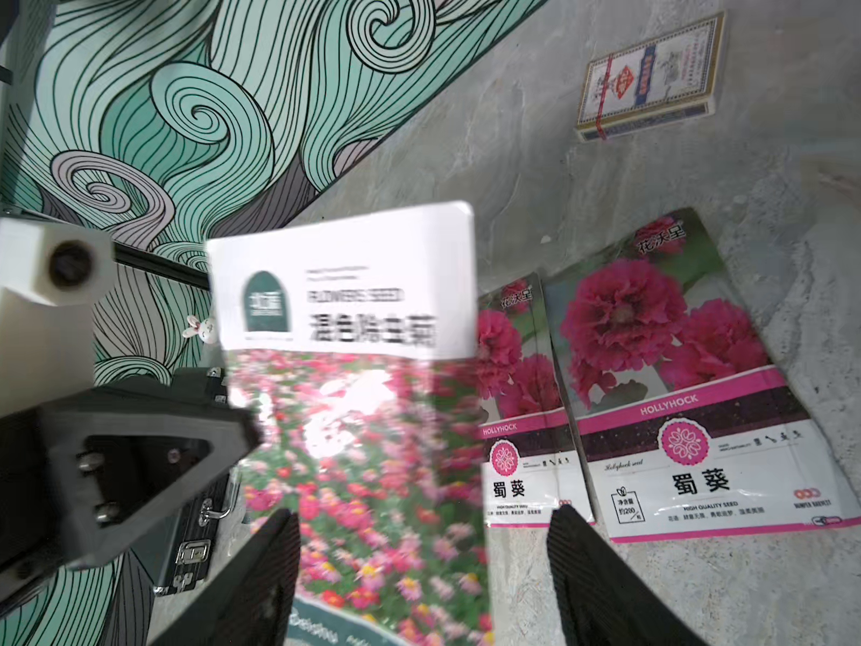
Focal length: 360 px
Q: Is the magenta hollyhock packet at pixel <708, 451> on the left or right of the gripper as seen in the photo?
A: right
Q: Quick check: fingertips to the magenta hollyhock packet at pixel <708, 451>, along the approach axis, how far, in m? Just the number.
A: 0.088
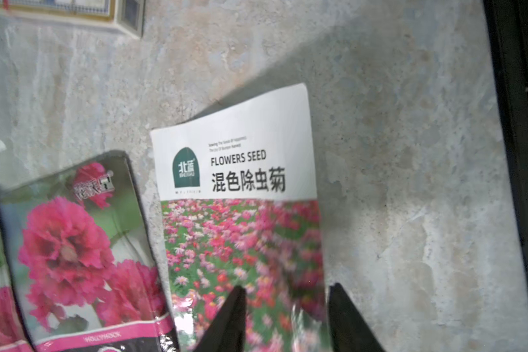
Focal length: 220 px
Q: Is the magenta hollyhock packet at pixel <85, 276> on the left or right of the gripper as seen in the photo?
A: left
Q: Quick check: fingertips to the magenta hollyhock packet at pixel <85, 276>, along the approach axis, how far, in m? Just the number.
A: 0.044
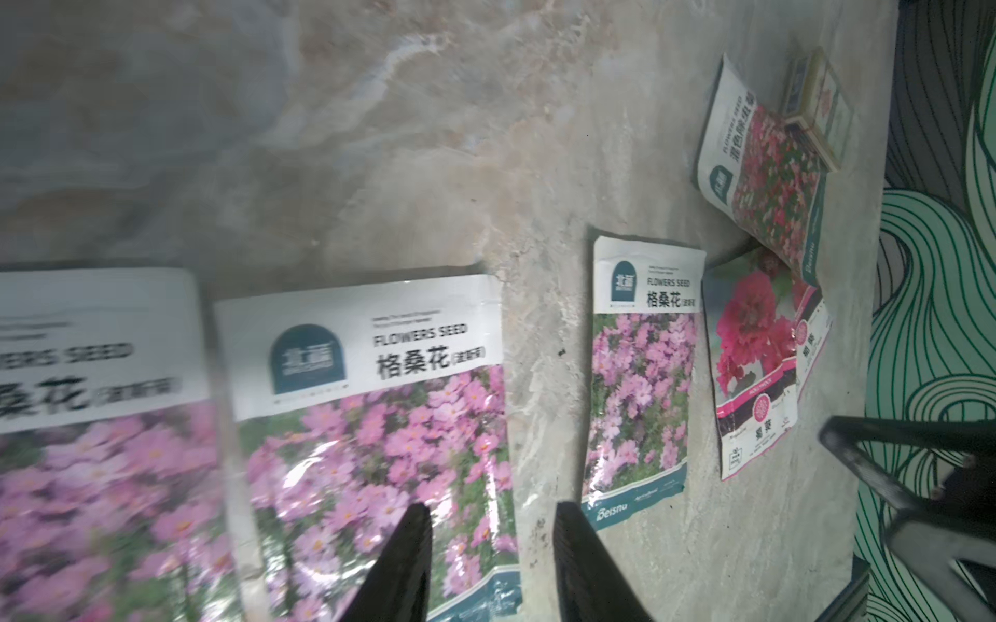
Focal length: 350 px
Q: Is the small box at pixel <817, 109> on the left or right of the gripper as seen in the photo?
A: right
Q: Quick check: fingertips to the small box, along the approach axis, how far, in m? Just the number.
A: 0.275
